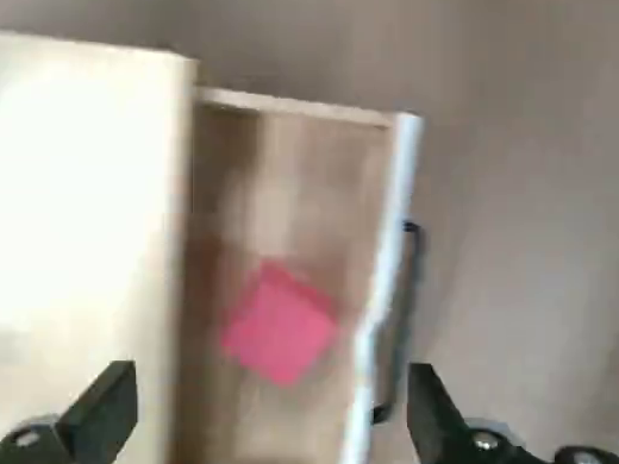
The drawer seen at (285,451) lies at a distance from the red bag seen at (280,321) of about 22 cm.
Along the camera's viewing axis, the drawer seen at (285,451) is 48 cm out.
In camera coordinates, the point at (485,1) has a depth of 46 cm.
